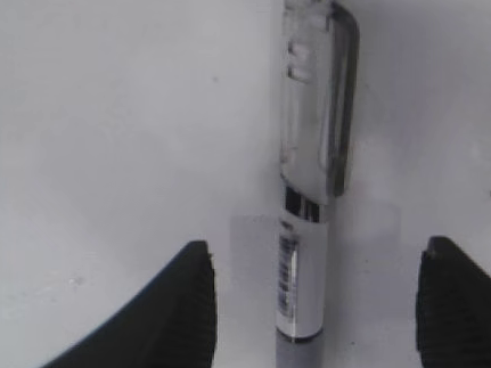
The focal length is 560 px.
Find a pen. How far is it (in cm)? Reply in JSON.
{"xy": [320, 29], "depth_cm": 11.1}
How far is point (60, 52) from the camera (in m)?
0.12
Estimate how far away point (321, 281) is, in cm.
13.4
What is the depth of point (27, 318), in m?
0.15
